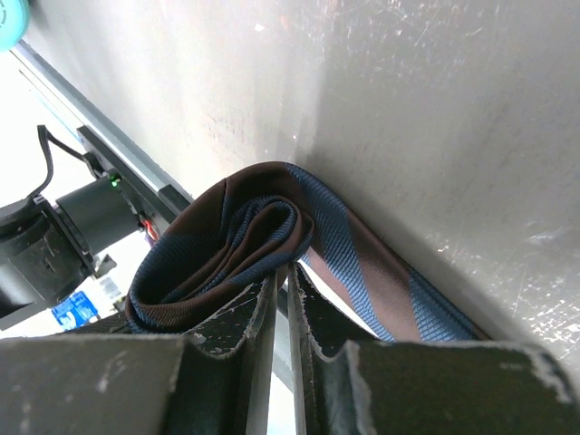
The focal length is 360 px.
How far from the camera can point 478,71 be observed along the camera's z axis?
0.080 meters

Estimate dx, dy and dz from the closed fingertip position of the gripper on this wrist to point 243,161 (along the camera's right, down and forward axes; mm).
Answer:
(-20, -50, 30)

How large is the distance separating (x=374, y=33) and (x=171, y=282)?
4.06 inches

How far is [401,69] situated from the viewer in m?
0.093

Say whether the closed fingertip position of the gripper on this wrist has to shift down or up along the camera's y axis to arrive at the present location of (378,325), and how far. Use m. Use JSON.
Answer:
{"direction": "down", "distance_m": 0.022}

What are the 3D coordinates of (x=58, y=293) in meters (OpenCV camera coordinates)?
(-0.197, 0.062, 0.300)

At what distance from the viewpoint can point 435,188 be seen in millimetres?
105

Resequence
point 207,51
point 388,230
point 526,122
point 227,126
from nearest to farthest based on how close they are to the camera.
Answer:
point 526,122
point 388,230
point 207,51
point 227,126

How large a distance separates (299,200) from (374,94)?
0.054 metres

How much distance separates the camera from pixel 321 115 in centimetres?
12.3

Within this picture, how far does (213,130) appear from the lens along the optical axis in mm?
185

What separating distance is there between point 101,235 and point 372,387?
0.349m

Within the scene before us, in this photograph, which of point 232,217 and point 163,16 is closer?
point 232,217

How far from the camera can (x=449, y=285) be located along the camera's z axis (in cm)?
12.2

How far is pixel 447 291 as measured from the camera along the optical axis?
0.407ft

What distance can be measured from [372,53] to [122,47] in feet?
0.582

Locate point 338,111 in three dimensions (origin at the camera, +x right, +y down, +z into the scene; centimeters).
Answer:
(1.6, -3.6, 11.7)

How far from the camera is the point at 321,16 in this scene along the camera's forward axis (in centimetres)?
10.2

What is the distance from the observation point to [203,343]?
0.229 feet

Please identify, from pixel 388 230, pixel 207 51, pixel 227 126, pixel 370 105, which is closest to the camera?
pixel 370 105

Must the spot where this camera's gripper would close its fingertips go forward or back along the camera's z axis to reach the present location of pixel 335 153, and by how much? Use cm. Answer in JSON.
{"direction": "back", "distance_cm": 2.1}

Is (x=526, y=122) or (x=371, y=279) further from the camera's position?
(x=371, y=279)

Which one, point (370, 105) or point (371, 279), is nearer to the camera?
point (370, 105)

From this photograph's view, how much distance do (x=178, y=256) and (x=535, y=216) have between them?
0.111 m

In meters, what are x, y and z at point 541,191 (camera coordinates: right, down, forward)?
(0.060, -0.007, 0.084)

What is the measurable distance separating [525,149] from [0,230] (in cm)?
33.8

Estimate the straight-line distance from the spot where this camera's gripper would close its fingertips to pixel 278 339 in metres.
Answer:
0.150
